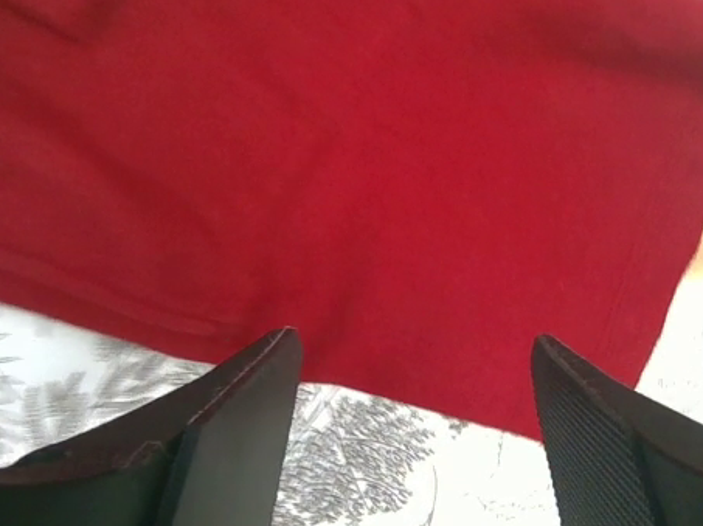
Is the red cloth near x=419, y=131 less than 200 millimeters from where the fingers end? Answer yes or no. Yes.
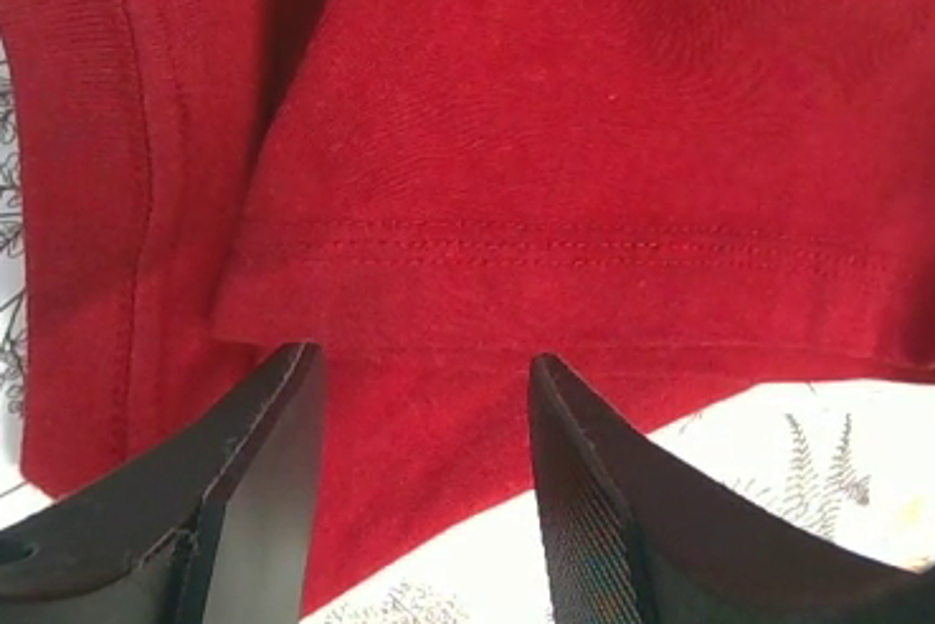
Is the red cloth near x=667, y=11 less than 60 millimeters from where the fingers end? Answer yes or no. No.
